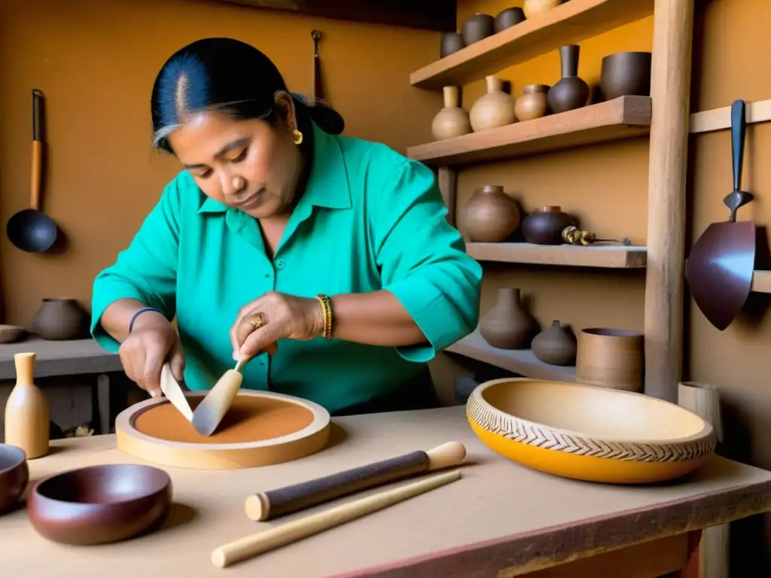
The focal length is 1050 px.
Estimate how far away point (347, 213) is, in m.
2.013
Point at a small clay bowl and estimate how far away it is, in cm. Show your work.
Pixel: (99, 504)
Edge pixels: (27, 512), (170, 493)
Span in pixels = √((170 − 27)² + (512 − 493)²) = 144 px
Physical span ≈ 17.5 cm
Depth = focal length × physical span / span in pixels = 1050 × 17.5 / 144 = 127.6 cm
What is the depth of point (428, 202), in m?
1.969
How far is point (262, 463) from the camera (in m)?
1.532
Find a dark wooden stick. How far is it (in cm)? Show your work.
Pixel: (350, 482)
Edge pixels: (247, 511), (464, 449)
Span in pixels = √((464 − 247)² + (511 − 449)²) = 226 px
Physical span ≈ 30.2 cm
Depth = focal length × physical span / span in pixels = 1050 × 30.2 / 226 = 140.3 cm
